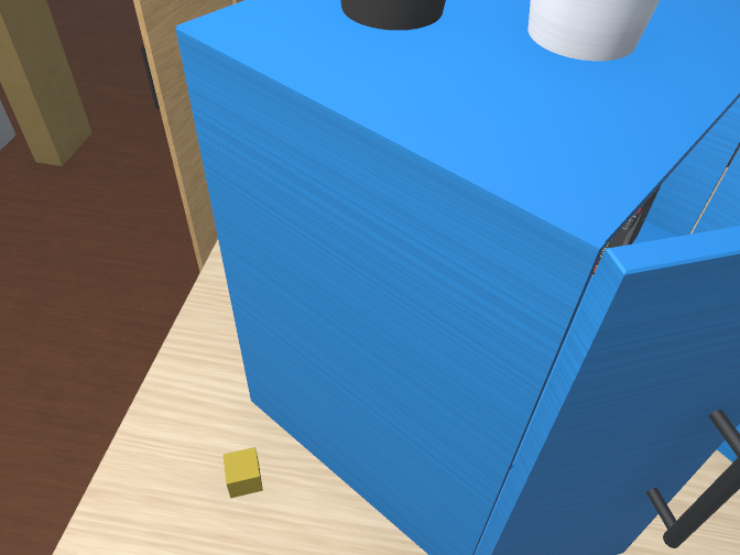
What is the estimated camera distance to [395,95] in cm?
30.1

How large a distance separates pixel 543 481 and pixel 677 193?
0.28 metres

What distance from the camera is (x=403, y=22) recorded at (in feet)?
1.14

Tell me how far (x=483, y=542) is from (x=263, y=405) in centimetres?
25.2

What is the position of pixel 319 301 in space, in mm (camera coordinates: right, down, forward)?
(-33, 15, 401)

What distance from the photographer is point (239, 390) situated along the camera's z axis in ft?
2.04

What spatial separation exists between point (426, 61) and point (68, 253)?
176.0 centimetres

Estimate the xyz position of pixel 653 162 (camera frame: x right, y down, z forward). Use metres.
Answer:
(0.125, -0.051, 0.269)

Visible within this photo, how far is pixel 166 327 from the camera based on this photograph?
1.65 meters

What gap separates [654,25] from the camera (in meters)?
0.37

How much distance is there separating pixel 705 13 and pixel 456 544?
15.90 inches

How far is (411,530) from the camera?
512 mm

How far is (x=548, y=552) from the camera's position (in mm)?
457

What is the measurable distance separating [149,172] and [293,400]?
5.839 ft

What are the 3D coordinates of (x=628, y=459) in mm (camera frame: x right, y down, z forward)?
(152, 107, 359)

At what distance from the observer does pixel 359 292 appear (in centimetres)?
36.1

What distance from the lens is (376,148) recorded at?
28.2 cm
